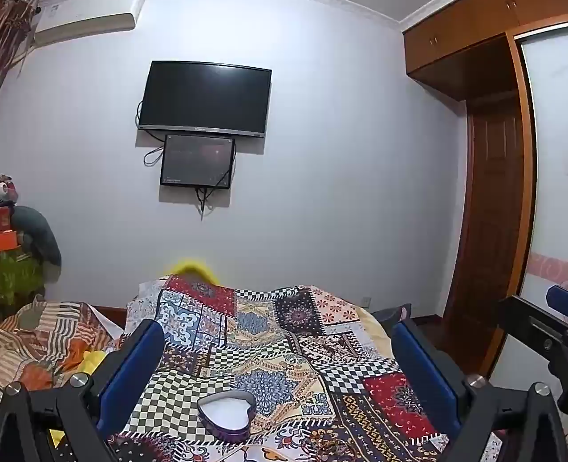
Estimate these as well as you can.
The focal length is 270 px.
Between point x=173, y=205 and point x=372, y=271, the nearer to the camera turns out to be point x=173, y=205.
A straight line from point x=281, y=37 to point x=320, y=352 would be 1.79 m long.
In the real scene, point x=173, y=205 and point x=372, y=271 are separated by 1.39 m, point to point.
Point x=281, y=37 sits 1.47 m from the camera.
